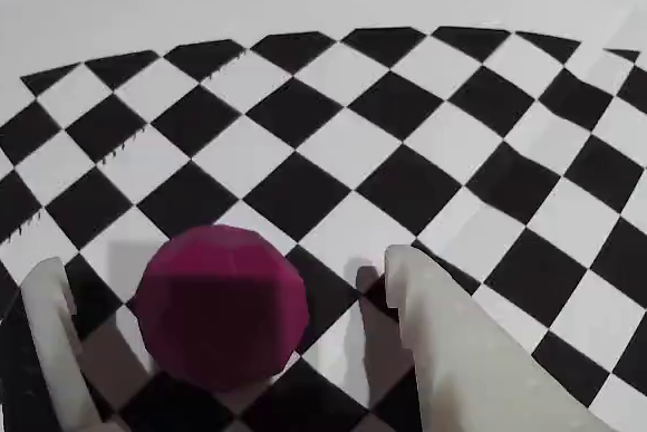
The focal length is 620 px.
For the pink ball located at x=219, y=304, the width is 3.2 cm.
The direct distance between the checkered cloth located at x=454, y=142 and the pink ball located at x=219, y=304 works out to 8.4 cm.
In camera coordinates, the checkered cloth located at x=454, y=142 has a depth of 16.3 cm.
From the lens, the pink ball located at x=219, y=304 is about 10.4 cm away.
